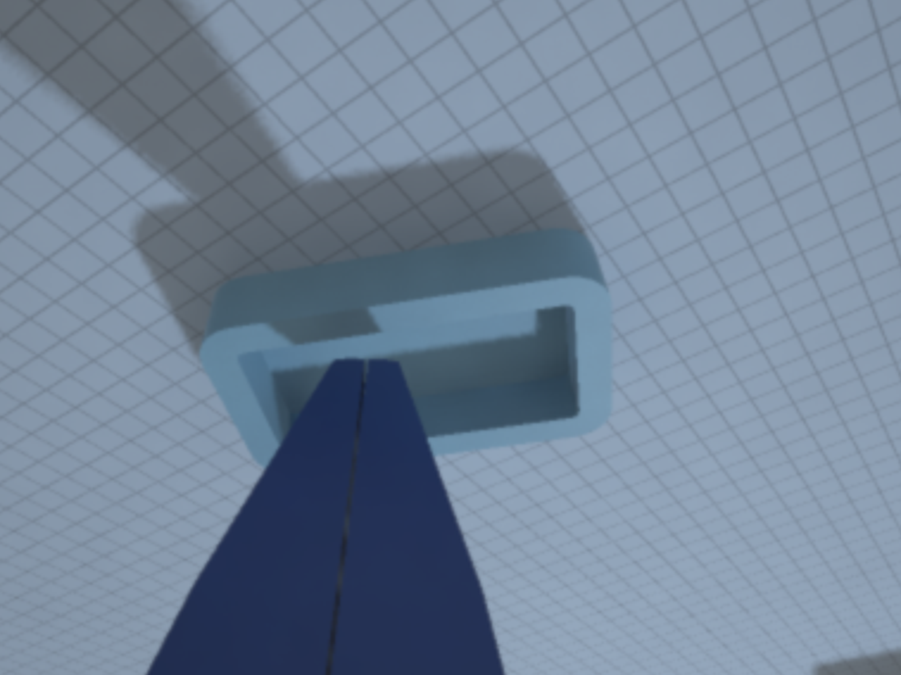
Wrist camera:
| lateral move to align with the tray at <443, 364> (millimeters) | 17 to the right |
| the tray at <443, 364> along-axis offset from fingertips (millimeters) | 18 |
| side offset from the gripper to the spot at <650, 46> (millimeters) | 54 to the right |
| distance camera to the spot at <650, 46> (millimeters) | 137 |
